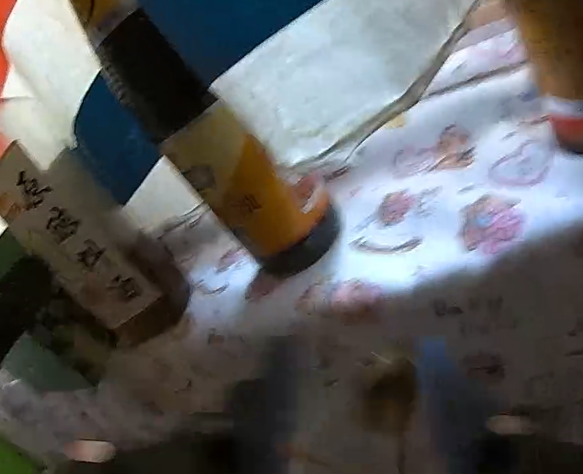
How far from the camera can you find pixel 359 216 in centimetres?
22.3

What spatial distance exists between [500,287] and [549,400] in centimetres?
11.6

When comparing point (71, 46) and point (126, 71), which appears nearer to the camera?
point (126, 71)

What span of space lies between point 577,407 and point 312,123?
0.234 metres

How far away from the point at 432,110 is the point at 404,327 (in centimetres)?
13.3

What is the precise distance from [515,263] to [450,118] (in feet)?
0.376

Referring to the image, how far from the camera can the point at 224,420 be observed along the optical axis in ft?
0.274

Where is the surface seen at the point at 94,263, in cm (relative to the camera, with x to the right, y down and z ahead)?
(-12.8, 1.6, 24.0)

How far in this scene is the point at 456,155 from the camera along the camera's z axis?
0.683ft

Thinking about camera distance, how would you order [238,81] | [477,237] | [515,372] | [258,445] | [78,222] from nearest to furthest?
[258,445]
[238,81]
[477,237]
[515,372]
[78,222]

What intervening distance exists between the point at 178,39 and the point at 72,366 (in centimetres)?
25.4

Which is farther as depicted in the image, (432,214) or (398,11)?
(432,214)

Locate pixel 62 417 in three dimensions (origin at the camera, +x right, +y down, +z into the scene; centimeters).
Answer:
(-32.7, 24.1, 45.9)

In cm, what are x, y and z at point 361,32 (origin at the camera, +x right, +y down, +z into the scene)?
(1.9, -6.1, 11.0)

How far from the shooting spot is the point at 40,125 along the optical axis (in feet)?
0.711

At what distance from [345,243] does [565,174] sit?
0.116m

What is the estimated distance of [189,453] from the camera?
71 mm

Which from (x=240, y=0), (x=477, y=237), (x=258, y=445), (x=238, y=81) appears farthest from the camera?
(x=477, y=237)

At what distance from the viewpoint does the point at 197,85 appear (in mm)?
172

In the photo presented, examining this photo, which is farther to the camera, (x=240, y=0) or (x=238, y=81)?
(x=238, y=81)

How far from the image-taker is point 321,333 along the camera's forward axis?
196 mm

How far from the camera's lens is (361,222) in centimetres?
21.8

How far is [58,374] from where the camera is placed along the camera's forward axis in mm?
287
